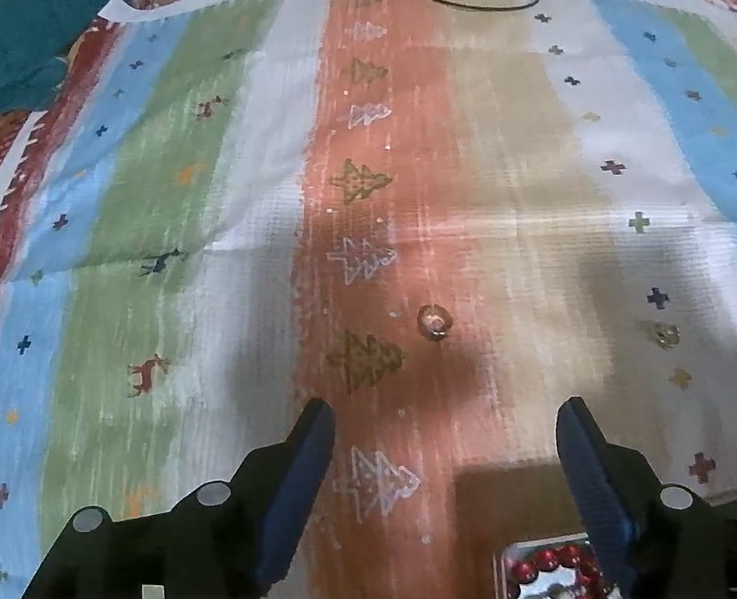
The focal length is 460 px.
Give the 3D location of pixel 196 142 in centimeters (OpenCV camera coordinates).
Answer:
(-14.8, -12.8, 34.9)

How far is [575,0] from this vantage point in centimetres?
42.9

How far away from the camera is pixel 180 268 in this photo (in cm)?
29.0

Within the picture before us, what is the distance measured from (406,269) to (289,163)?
125mm

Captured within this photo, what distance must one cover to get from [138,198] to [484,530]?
334 millimetres

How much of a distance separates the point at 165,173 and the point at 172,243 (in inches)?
2.97

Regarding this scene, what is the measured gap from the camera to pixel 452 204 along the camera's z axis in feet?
0.975

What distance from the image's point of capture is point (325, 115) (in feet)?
1.134

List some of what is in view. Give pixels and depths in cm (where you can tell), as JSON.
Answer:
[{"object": "striped cloth", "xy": [258, 117], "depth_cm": 35.3}, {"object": "small ring", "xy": [435, 320]}, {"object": "black cable", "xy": [466, 7]}]

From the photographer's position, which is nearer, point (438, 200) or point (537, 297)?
point (537, 297)

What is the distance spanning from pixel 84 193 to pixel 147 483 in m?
0.257

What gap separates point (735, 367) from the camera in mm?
223

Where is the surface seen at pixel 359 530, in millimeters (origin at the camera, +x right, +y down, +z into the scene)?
(-8, 113, 204)

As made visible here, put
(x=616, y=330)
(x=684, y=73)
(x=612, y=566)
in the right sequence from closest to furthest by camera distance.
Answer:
(x=612, y=566), (x=616, y=330), (x=684, y=73)

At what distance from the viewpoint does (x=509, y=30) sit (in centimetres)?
39.3

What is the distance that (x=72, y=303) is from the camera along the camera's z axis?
0.290 meters

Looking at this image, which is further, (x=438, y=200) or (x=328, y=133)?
(x=328, y=133)

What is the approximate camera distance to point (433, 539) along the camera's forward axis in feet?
0.662
